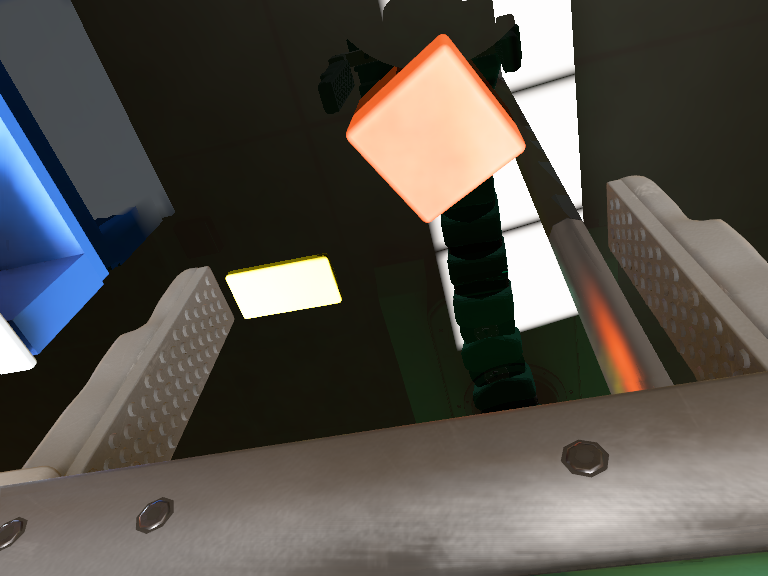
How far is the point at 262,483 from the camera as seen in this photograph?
65mm

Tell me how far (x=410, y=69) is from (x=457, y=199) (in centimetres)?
5.7

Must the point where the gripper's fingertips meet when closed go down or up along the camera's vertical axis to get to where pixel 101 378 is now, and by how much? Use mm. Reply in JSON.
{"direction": "down", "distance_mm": 29}

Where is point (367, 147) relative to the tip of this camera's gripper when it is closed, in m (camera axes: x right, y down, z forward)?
(-0.013, -0.050, 0.073)

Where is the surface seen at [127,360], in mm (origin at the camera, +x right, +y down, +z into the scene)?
(-58, 16, 120)

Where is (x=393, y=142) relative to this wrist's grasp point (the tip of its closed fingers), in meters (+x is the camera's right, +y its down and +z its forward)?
(-0.002, -0.051, 0.071)

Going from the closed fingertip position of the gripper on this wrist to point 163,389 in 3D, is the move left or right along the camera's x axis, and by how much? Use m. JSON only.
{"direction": "left", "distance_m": 0.056}

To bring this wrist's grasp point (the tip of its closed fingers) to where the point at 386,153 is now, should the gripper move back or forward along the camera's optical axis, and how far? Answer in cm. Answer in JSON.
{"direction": "forward", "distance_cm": 7.3}

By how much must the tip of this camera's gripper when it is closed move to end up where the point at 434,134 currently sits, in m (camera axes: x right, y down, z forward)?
(0.015, -0.054, 0.068)

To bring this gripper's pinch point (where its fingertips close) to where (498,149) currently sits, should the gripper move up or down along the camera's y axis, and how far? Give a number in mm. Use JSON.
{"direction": "up", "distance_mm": 48}

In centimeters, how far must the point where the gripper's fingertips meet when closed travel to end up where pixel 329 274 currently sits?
14.4

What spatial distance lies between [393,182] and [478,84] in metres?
0.052

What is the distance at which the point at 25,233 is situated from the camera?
283mm

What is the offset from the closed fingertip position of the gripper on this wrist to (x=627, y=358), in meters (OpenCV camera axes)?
(0.077, 0.033, 0.029)

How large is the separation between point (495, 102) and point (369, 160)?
2.25 inches

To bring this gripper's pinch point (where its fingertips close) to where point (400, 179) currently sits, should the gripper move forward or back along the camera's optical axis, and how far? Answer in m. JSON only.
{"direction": "forward", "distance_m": 0.079}

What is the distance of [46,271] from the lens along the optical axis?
27.8 centimetres

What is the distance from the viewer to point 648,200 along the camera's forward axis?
123 millimetres

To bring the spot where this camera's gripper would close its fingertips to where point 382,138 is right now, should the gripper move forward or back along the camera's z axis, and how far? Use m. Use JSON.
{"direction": "forward", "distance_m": 0.070}

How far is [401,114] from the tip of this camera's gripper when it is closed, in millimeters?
89
